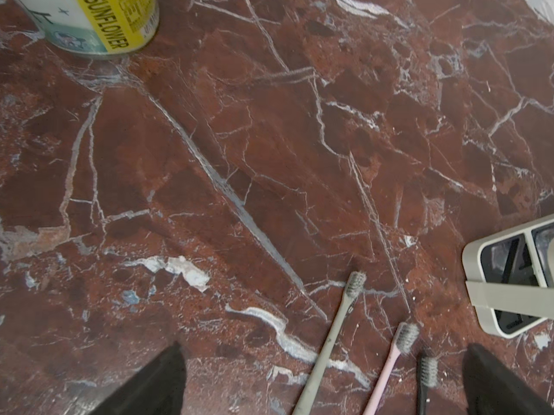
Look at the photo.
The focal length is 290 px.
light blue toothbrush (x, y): not in frame
pixel of the olive-grey toothbrush: (x=326, y=355)
3D dist point (x=101, y=333) to point (x=38, y=323): 0.035 m
pixel of the pink toothbrush: (x=380, y=386)
